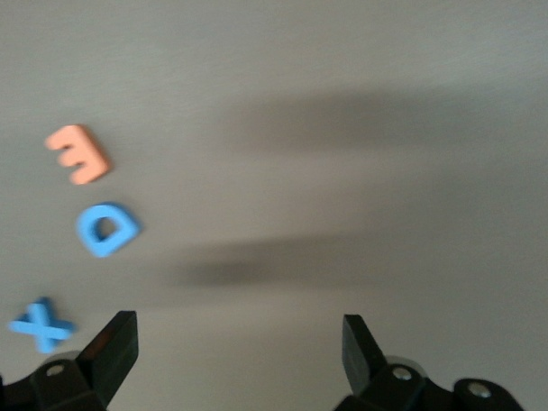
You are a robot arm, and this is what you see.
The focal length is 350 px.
wrist camera vertical offset from the gripper axis to the small blue letter @ (100,244)
I need it in centimeters. Digits only. Count up as positive.
=> 3.0
Does the small blue letter @ (100,244) lie left or right of the jaws?
=> left
what depth is the small blue letter @ (100,244) at
I need it in centimeters. Digits only.
=> 21.2
